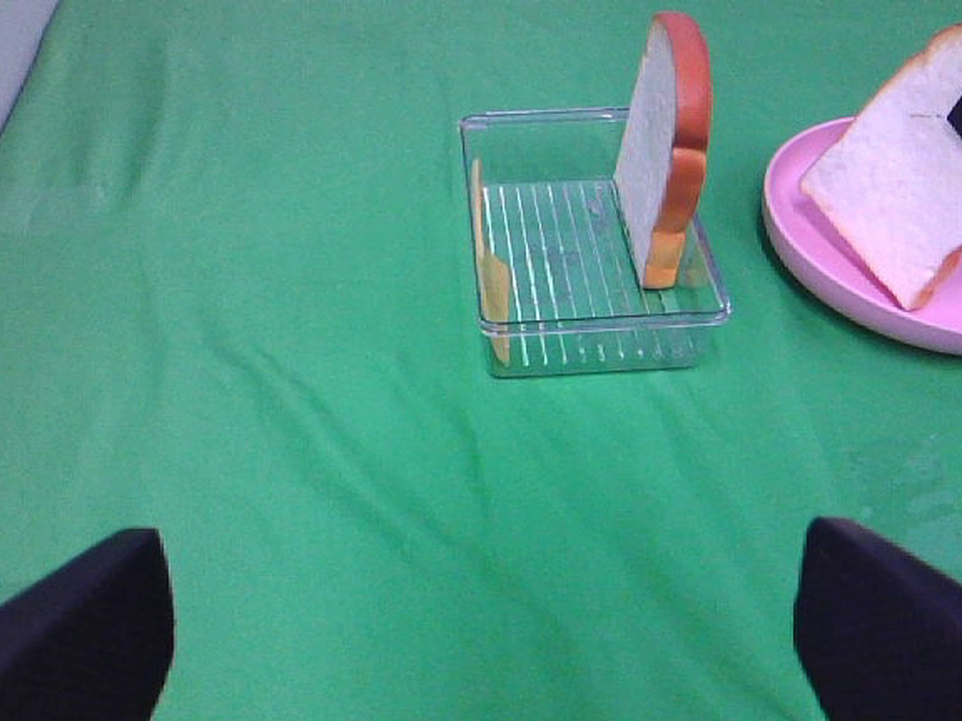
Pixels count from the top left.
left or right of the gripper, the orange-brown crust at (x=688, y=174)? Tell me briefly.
The orange-brown crust at (x=688, y=174)? right.
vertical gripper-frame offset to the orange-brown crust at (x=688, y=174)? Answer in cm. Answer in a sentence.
Nudge it 1.1 cm up.
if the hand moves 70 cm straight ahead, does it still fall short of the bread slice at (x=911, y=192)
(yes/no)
no
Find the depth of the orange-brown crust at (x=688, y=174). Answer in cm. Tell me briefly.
Around 43.9 cm.
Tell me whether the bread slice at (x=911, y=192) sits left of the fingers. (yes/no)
no
